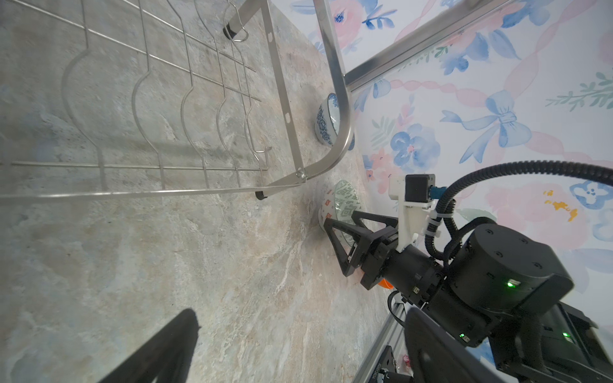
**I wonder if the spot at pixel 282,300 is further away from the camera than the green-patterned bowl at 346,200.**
No

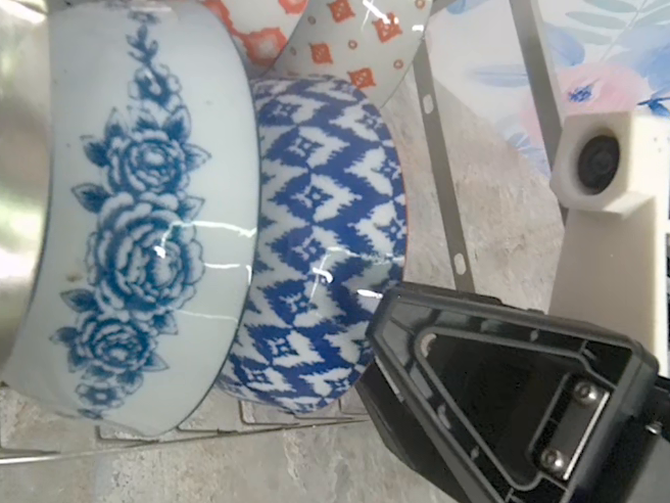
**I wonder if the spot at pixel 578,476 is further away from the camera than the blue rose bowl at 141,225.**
Yes

